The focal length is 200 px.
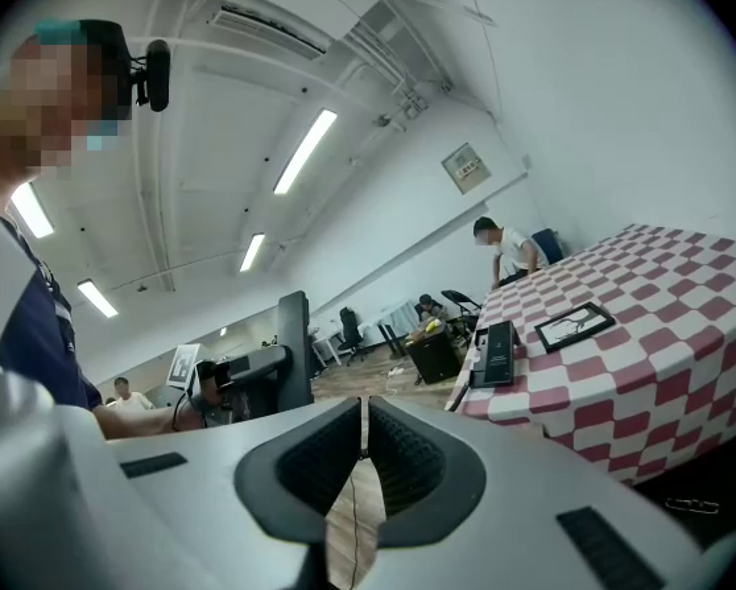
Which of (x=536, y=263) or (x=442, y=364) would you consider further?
(x=442, y=364)

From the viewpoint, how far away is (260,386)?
241 millimetres

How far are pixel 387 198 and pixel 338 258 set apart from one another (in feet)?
5.240

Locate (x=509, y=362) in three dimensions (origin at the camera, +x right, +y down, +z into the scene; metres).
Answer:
(0.347, 0.162, 0.416)

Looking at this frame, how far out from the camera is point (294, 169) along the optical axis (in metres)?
2.052

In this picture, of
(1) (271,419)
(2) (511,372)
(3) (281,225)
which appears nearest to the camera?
(1) (271,419)

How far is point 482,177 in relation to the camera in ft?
7.117

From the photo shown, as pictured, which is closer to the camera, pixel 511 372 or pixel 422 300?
pixel 511 372

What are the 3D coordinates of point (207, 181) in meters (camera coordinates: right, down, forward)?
(-2.140, -1.548, 2.031)

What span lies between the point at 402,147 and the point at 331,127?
3.506ft

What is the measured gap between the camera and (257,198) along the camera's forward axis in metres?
2.878

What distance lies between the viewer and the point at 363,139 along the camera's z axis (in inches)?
101.70

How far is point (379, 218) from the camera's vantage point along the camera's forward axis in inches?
128.00

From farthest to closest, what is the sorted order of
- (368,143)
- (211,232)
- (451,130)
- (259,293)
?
(259,293)
(211,232)
(368,143)
(451,130)

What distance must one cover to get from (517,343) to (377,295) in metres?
3.411

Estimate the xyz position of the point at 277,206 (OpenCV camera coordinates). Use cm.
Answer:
(-164.2, -162.8, 329.2)

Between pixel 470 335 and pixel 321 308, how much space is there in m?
3.734

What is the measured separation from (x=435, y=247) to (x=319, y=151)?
2.279 meters

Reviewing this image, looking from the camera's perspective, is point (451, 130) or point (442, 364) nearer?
point (442, 364)

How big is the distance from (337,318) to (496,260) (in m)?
3.761

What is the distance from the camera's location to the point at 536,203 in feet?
6.206

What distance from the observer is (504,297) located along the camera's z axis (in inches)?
36.68

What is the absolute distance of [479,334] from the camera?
1.867 feet
